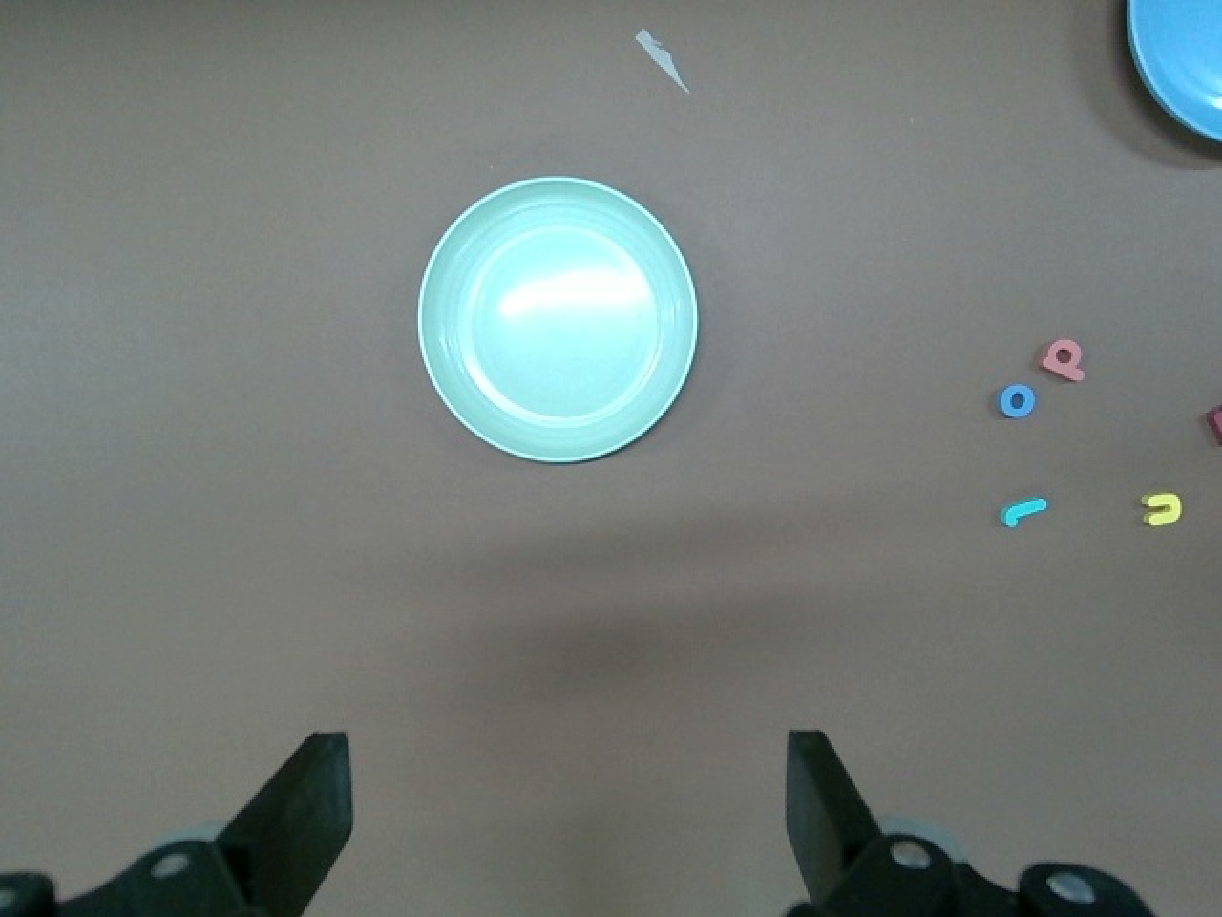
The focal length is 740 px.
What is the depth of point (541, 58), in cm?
52.1
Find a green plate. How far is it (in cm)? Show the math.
Location: (560, 319)
Edge pixels: (558, 178), (558, 463)
Size in pixels = 463 - 178 = 285 px
Real size ≈ 19.9 cm
Depth = focal length · real size / size in pixels = 740 · 19.9 / 285 = 51.7 cm
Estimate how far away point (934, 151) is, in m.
0.525
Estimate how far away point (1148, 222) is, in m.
0.529
